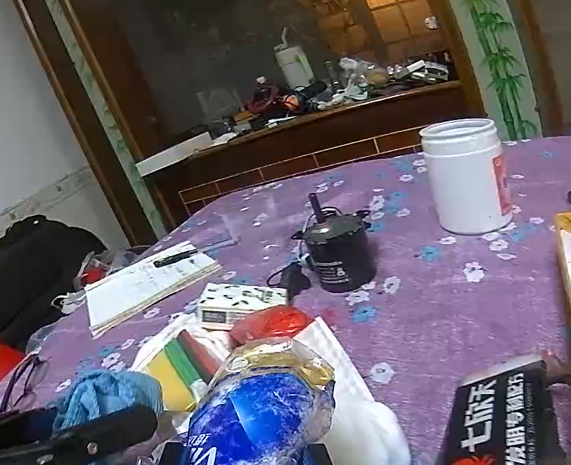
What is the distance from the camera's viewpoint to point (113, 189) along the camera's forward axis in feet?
5.757

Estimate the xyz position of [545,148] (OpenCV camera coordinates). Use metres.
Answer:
(0.415, -0.161, 0.591)

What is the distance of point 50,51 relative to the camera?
1542mm

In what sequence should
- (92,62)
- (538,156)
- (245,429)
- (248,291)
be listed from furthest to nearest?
(92,62) → (538,156) → (248,291) → (245,429)

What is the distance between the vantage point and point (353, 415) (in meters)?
0.187

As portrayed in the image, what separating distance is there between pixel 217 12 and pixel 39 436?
61.65 inches

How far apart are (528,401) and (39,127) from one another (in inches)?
80.53

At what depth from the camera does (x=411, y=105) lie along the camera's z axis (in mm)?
1193

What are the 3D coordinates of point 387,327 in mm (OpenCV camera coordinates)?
(76, 67, 306)

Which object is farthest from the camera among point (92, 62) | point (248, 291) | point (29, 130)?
point (29, 130)

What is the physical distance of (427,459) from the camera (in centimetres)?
18.5

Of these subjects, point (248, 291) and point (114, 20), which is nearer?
point (248, 291)

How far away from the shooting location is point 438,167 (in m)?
0.406

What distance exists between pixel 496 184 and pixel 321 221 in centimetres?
17.9

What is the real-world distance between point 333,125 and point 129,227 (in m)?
1.020

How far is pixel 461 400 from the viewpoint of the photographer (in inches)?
6.81

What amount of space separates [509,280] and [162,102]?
1.643 metres

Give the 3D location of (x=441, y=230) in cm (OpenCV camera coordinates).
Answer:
(16.6, -0.8, 43.6)

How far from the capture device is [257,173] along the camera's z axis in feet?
4.704

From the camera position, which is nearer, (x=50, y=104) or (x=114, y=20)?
(x=114, y=20)

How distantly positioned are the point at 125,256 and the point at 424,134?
3.555ft

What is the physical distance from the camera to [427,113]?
118.9 cm

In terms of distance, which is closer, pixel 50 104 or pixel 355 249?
pixel 355 249
